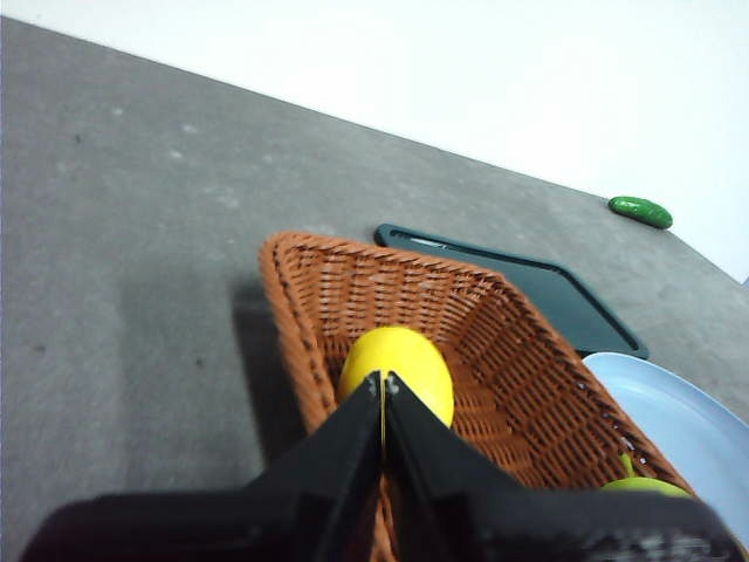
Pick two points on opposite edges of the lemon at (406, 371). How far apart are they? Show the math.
True size ≈ 5.4 cm
Edges: (346, 358), (451, 382)
Size in the image = √((451 − 346)² + (382 − 358)²) = 108 px
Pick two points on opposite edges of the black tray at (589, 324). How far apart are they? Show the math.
True size ≈ 24.4 cm
Edges: (435, 235), (647, 352)
Size in the image = √((647 − 435)² + (352 − 235)²) = 242 px
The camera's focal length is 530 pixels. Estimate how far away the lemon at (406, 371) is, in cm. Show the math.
Distance from the camera = focal length × true size ÷ size in the image = 530 × 5.4 ÷ 108 = 26.5 cm
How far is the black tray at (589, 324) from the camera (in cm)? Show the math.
Distance from the camera = focal length × true size ÷ size in the image = 530 × 24.4 ÷ 242 = 53.4 cm
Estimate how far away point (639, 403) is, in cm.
45.2
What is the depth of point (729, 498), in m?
0.393
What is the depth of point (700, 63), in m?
0.903
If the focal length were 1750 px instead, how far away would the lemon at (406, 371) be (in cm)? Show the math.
Distance from the camera = focal length × true size ÷ size in the image = 1750 × 5.4 ÷ 108 = 87.5 cm
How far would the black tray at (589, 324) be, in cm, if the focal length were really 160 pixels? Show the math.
Distance from the camera = focal length × true size ÷ size in the image = 160 × 24.4 ÷ 242 = 16.1 cm
